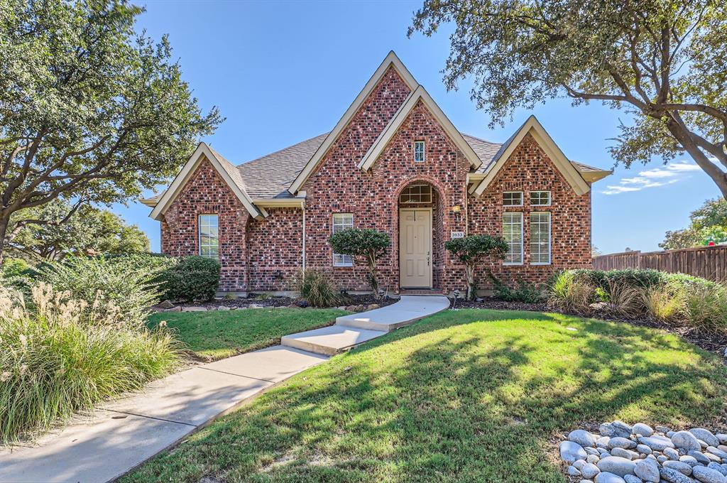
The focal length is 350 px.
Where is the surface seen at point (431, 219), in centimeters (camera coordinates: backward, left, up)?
(-1264, -245, 81)

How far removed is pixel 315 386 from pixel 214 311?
5499 mm

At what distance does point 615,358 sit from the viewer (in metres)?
4.78

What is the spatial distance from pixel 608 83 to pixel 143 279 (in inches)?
563

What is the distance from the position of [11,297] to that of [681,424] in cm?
914

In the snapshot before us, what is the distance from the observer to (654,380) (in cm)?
413

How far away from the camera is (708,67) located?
10.1 m

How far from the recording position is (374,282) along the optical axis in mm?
10703

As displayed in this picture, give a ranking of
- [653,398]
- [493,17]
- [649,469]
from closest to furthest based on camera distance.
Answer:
1. [649,469]
2. [653,398]
3. [493,17]

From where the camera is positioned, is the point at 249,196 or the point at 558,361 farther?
the point at 249,196

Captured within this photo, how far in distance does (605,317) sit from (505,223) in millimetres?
4813

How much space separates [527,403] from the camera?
357cm

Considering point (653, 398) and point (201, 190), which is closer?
point (653, 398)

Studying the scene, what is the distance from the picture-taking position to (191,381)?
4.58m

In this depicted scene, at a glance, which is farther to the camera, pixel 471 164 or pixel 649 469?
pixel 471 164

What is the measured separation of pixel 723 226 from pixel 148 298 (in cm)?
3046

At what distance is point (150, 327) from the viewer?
24.2 ft

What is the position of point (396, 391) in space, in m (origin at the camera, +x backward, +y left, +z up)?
(-3.85, -0.36, -1.64)

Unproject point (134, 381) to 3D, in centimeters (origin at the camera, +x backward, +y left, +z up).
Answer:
(-430, 282, -173)

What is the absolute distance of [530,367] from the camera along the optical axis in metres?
4.38

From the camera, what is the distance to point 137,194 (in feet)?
58.6

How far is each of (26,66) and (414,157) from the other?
11.3m

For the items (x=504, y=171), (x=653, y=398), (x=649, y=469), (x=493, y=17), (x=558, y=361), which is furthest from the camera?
(x=504, y=171)
